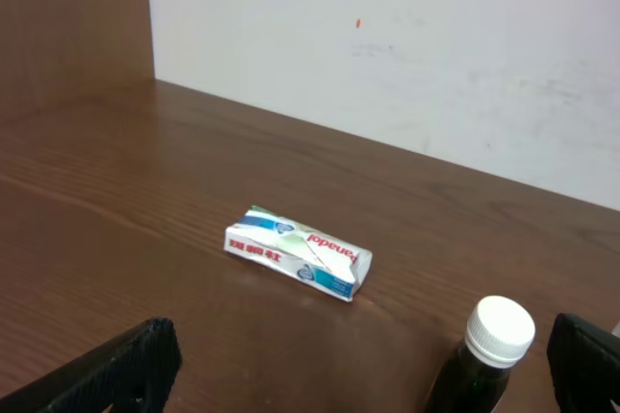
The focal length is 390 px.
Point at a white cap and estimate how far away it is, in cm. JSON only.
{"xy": [500, 326], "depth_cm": 18.3}
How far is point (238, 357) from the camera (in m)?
0.27
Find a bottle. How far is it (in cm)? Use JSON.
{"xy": [473, 377], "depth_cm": 19.1}
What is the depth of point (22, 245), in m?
0.32
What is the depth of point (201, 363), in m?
0.26
